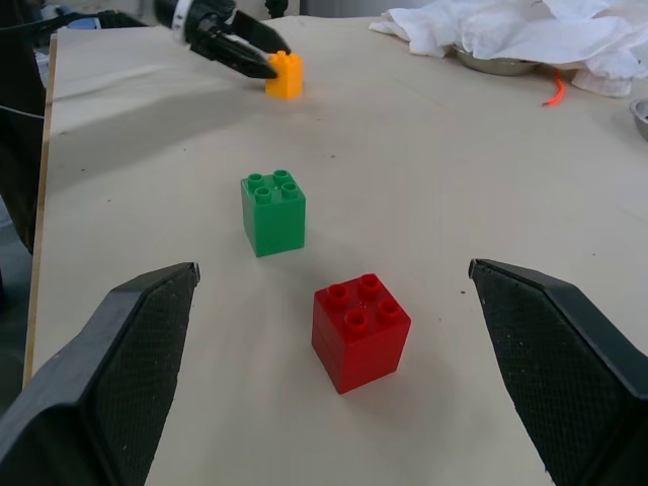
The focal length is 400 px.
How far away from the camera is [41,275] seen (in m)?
0.21

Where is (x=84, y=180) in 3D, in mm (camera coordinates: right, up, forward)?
(-172, 43, 291)

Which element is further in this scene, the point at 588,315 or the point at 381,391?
the point at 381,391

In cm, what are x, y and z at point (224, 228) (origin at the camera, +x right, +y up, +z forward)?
(-6.0, 0.7, 25.5)

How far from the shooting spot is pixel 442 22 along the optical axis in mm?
629

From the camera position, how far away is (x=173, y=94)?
16.93 inches

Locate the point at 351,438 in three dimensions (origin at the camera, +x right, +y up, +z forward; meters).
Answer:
(0.013, -0.078, 0.154)

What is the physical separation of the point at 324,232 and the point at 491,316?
0.17 metres

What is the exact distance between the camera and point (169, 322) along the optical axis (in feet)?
0.27

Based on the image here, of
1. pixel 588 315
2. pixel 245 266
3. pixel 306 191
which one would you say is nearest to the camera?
pixel 588 315

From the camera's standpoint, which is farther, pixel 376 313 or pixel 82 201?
pixel 82 201

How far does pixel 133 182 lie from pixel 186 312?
0.756 feet

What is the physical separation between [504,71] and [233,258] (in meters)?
0.52

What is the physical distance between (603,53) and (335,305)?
57.3 centimetres

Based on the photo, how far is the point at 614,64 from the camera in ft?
1.68

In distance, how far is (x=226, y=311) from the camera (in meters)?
0.20

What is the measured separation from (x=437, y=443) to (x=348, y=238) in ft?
0.43

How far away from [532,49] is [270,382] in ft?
1.87

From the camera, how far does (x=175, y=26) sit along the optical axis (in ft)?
1.27

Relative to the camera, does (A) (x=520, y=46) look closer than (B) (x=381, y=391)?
No

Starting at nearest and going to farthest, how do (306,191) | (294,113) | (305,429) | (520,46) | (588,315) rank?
(588,315) → (305,429) → (306,191) → (294,113) → (520,46)

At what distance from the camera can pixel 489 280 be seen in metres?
0.10

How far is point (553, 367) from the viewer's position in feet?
0.23
